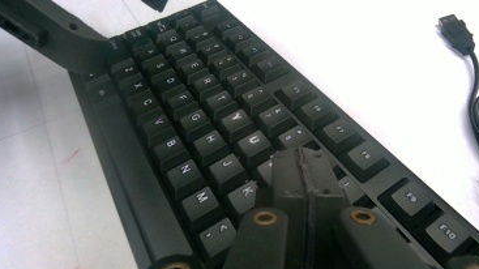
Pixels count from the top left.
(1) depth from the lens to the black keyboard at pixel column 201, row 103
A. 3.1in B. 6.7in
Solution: B.
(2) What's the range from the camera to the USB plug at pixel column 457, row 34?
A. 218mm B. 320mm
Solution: A.
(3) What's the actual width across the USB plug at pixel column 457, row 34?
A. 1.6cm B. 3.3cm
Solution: A.
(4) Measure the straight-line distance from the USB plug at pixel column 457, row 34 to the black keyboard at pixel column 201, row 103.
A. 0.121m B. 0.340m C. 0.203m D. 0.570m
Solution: C.
